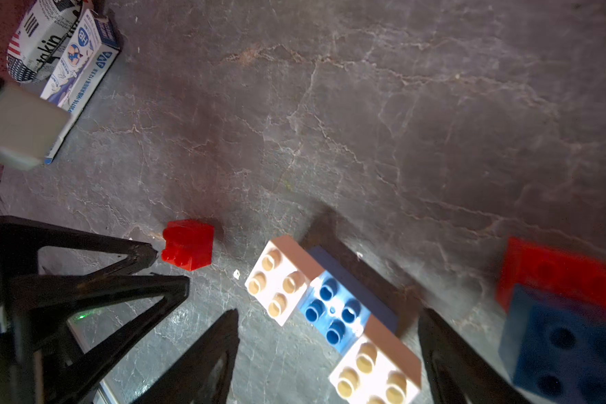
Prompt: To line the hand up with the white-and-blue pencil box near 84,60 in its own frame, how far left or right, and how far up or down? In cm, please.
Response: Left: 26.1 centimeters; up: 9.7 centimeters.

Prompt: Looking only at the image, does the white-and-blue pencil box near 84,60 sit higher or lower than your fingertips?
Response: Higher.

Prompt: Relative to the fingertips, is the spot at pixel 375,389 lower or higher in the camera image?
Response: Lower.

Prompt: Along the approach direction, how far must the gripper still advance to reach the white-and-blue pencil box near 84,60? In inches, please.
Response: 8.5 inches.

